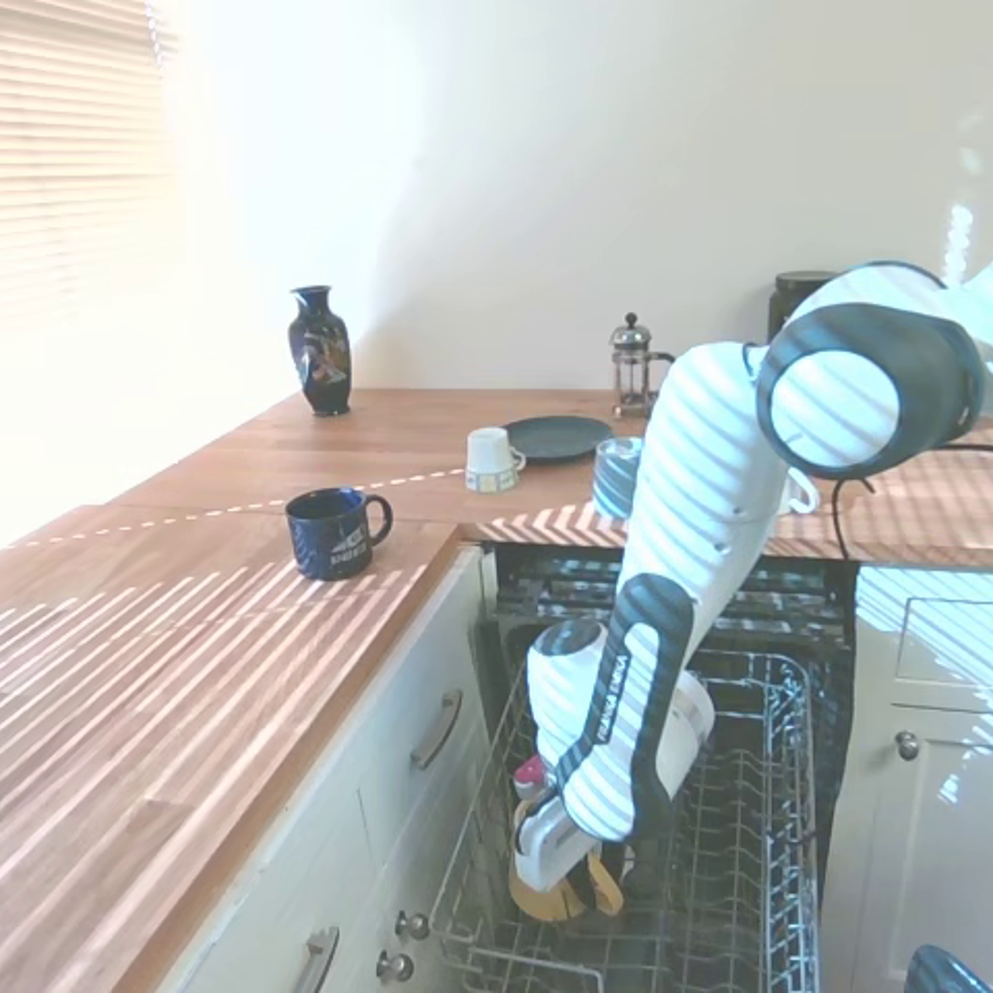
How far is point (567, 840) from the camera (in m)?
0.829
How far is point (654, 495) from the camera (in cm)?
65.1
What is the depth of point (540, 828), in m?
0.803
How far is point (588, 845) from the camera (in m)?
0.856
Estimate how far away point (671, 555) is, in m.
0.633
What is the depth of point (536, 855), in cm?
79.8
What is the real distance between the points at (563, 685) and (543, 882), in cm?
21.1
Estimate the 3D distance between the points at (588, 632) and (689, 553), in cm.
18.5
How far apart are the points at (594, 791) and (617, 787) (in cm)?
2.4
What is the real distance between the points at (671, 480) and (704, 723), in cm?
24.6
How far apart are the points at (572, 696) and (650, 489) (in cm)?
22.8
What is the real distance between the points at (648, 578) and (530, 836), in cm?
32.6
